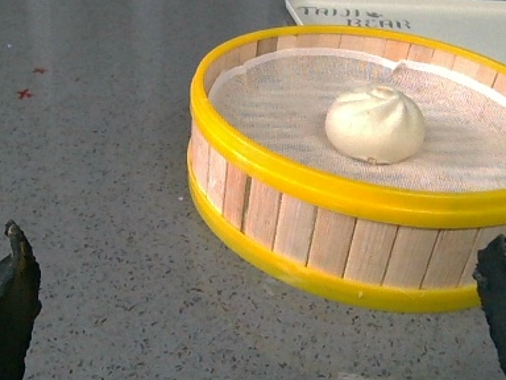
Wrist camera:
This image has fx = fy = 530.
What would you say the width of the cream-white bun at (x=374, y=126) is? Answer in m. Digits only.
0.058
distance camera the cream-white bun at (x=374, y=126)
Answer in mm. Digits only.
302
